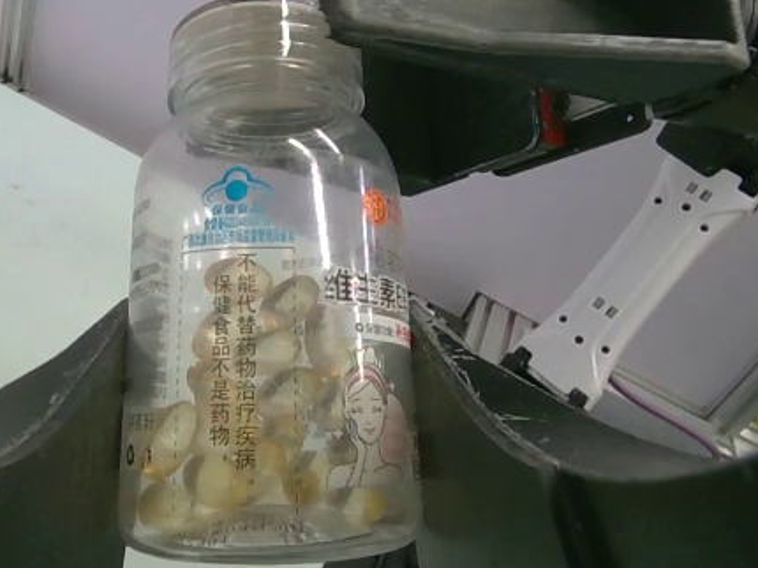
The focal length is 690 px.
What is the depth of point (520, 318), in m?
0.835
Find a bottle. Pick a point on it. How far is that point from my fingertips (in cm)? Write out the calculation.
Where the fingertips would meet: at (272, 295), depth ≈ 14.9 cm
Bottle: at (268, 429), depth ≈ 10.4 cm
Ahead = object depth - fingertip depth = 10.4 - 14.9 = -4.5 cm
Right of the fingertips ≈ 0.0 cm
Down from the fingertips ≈ 1.5 cm
Distance = √(ahead² + right² + down²) = √((-4.5)² + 0.0² + 1.5²) = 4.7 cm
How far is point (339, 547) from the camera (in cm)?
10.0
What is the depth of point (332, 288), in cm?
11.3
